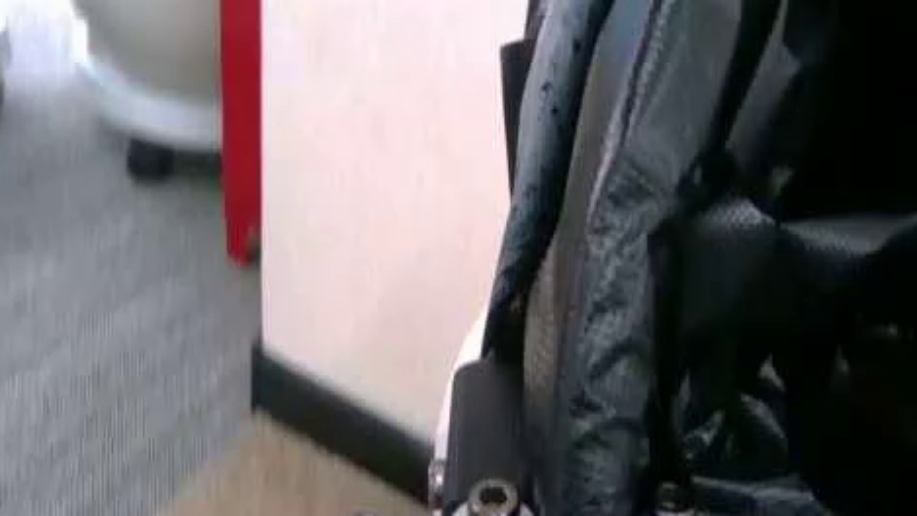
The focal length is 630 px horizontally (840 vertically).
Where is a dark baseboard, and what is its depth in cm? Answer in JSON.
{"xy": [349, 430], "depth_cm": 58.3}
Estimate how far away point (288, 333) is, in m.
0.583
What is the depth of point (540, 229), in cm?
12.0
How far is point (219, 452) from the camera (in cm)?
56.7
